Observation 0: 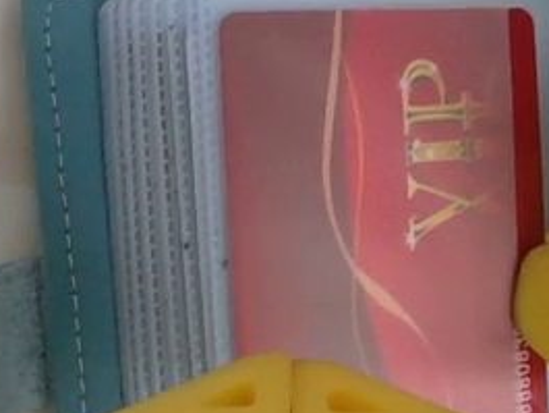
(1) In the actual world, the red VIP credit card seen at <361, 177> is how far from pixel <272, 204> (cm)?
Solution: 1.5 cm.
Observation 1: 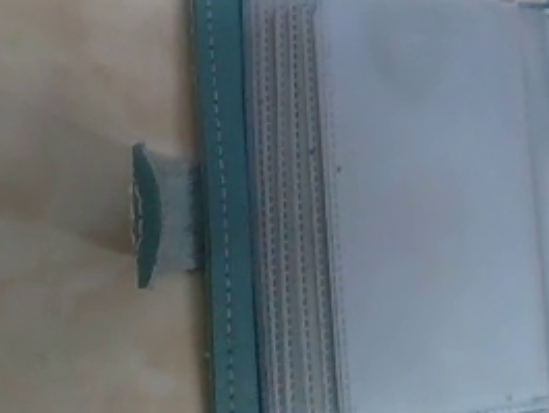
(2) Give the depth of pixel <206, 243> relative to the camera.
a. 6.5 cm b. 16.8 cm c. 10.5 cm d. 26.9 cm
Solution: b. 16.8 cm
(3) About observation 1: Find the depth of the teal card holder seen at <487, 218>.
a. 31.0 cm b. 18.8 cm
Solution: b. 18.8 cm
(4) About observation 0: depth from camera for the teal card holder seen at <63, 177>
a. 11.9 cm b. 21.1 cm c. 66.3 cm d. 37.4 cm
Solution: a. 11.9 cm
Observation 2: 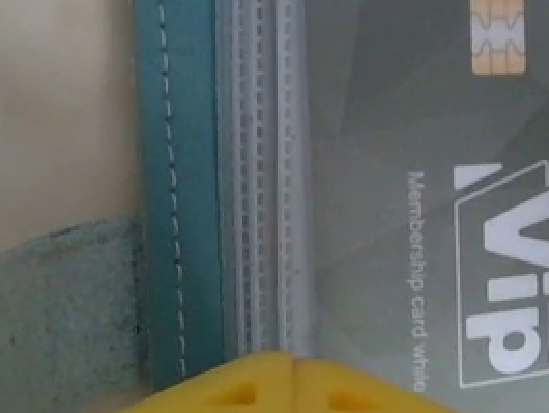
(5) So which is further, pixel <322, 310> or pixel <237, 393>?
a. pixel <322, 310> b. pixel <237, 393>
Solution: a. pixel <322, 310>
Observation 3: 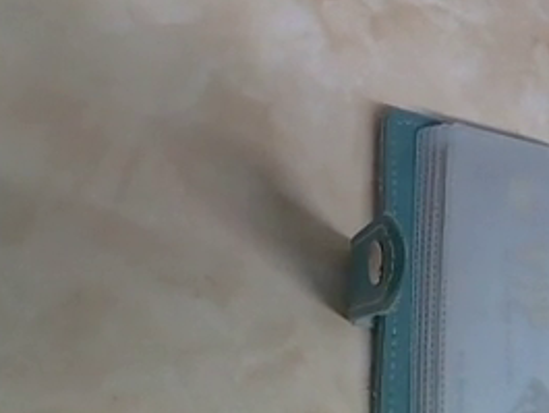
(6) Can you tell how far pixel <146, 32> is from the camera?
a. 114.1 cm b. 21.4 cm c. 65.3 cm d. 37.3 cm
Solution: b. 21.4 cm
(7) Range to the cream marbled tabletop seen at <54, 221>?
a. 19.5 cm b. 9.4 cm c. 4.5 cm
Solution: a. 19.5 cm
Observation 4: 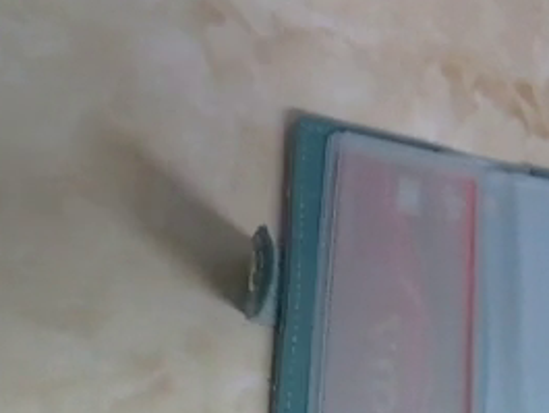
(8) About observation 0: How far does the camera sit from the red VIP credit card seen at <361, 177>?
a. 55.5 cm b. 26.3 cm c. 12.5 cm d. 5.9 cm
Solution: c. 12.5 cm
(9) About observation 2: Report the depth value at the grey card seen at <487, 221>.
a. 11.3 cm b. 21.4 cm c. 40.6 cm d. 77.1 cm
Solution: a. 11.3 cm
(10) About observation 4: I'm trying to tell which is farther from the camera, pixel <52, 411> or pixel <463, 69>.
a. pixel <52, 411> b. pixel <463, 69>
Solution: b. pixel <463, 69>
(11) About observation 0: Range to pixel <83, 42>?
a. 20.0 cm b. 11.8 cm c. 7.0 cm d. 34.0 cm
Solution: b. 11.8 cm
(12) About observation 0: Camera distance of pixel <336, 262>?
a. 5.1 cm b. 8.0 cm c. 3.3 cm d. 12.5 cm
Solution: d. 12.5 cm
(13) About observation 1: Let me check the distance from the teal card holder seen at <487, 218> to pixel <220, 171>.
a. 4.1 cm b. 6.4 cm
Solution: b. 6.4 cm
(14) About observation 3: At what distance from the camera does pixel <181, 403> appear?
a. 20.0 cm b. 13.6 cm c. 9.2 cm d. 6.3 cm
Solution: a. 20.0 cm
